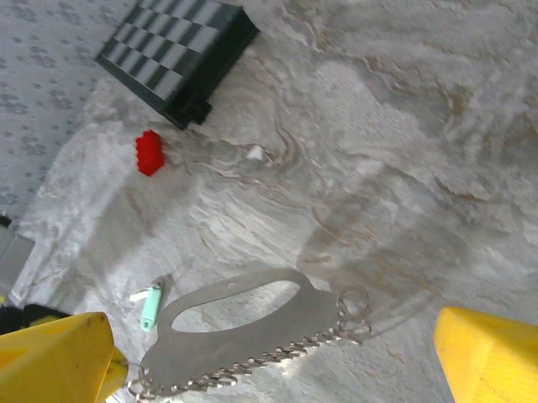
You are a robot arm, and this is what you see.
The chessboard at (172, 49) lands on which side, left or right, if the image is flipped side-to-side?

Right

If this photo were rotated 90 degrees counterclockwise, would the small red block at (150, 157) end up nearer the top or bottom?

Bottom

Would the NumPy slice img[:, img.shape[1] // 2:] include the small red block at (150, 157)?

No

